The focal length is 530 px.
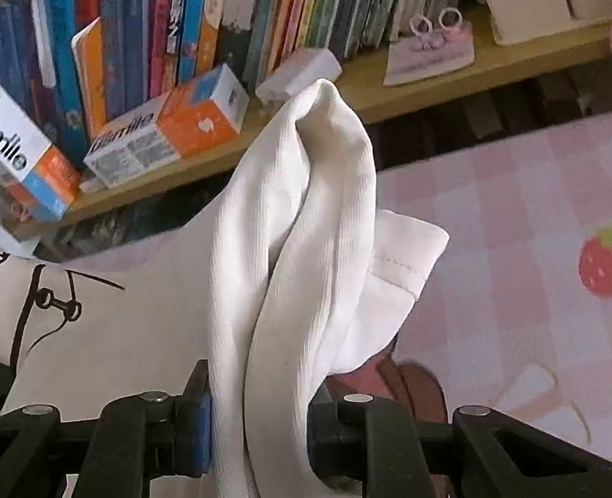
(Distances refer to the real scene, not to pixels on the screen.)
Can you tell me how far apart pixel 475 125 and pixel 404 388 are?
19.1 cm

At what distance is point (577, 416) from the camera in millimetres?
197

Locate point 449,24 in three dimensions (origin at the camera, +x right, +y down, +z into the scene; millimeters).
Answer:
(105, -158, 348)

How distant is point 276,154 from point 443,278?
0.540ft

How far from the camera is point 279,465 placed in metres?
0.111

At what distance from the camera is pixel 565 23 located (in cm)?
29.0

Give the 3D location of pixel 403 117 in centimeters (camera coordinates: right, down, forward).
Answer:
(7.3, -9.5, 37.9)

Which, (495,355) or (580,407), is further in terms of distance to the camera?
(495,355)

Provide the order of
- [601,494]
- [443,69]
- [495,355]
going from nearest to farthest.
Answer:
[601,494], [495,355], [443,69]

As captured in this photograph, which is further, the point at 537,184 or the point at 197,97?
the point at 197,97

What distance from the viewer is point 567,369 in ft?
0.698

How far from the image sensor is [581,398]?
0.659 ft

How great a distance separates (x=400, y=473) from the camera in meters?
0.070

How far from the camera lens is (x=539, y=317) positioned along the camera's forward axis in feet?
0.773

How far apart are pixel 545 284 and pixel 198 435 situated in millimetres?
206

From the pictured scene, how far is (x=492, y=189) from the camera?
0.989ft

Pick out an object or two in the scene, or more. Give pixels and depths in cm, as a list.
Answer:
- pink-and-white checked bed cover (593, 214): 25.4 cm

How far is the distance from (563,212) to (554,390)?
0.101 meters
